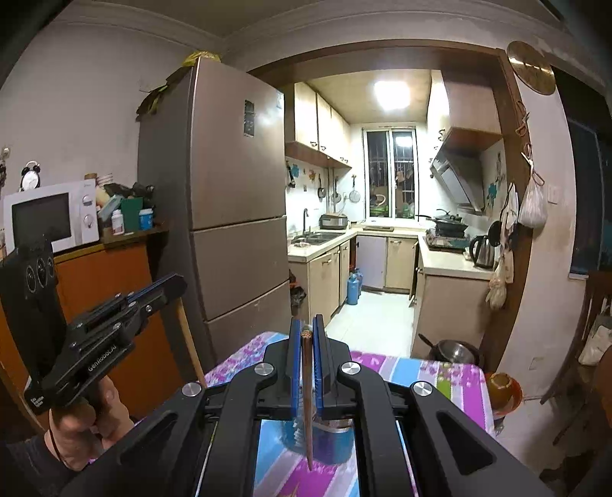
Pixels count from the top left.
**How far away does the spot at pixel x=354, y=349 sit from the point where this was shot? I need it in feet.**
5.9

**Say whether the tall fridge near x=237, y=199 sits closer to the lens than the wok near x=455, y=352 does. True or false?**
True

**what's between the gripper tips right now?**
It's holding a thin brown stick that looks like a chopstick.

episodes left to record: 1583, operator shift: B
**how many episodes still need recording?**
There are 1583 episodes left to record.

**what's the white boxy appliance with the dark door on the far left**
a microwave

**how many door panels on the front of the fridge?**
The fridge has three door panels.

